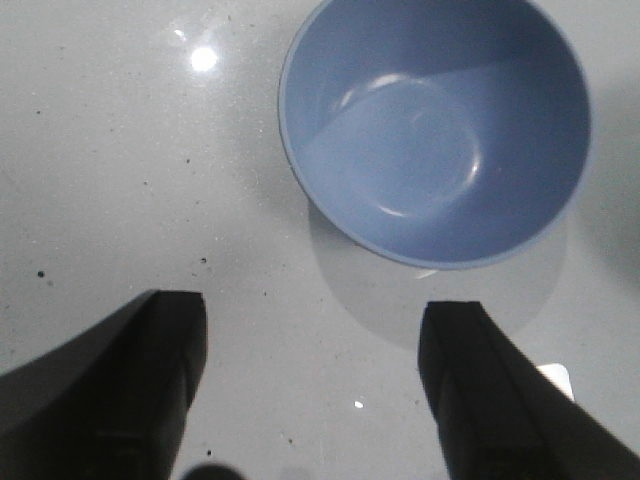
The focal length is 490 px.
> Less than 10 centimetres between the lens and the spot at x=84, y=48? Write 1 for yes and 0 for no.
0
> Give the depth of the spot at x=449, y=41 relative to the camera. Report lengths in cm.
25.0 centimetres
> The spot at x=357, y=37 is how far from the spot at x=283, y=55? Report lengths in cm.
4.8 centimetres
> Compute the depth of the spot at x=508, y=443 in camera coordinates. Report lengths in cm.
7.2 centimetres
